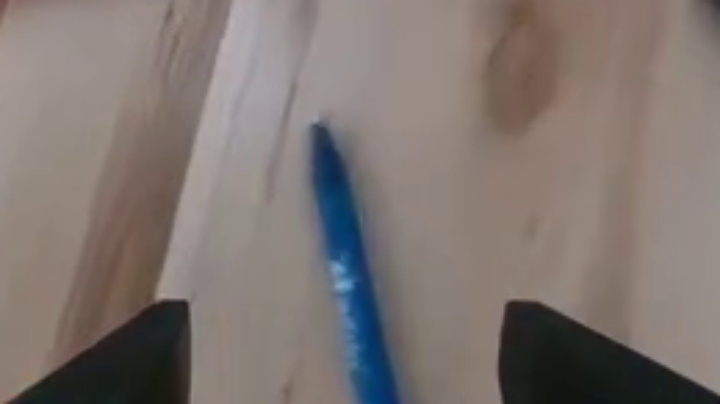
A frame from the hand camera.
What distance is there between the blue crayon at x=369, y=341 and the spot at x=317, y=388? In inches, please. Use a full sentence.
The distance of the blue crayon at x=369, y=341 from the spot at x=317, y=388 is about 0.6 in.
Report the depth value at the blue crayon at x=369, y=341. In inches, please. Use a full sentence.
From the lens, the blue crayon at x=369, y=341 is about 7.1 in away.
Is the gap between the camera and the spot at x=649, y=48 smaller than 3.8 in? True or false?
false
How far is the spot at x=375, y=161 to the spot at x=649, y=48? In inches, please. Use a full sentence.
The real-world distance between the spot at x=375, y=161 and the spot at x=649, y=48 is approximately 2.8 in.
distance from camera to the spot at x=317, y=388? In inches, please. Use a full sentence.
As far as I can tell, the spot at x=317, y=388 is 7.2 in from the camera.
